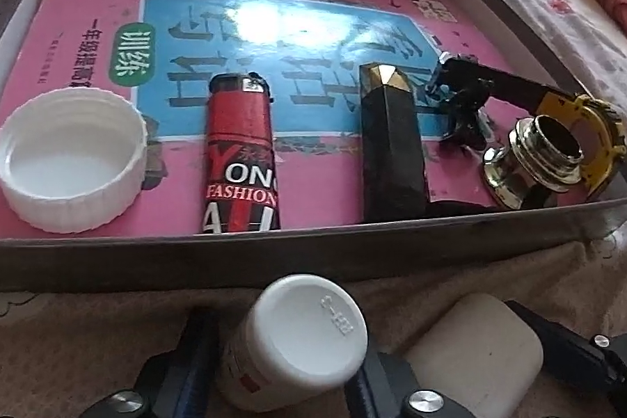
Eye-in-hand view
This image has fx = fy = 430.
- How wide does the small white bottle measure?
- 1.0 inches
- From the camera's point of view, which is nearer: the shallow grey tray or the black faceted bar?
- the shallow grey tray
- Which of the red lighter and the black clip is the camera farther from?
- the black clip
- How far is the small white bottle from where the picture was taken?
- 3.4 inches
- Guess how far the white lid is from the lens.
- 4.7 inches
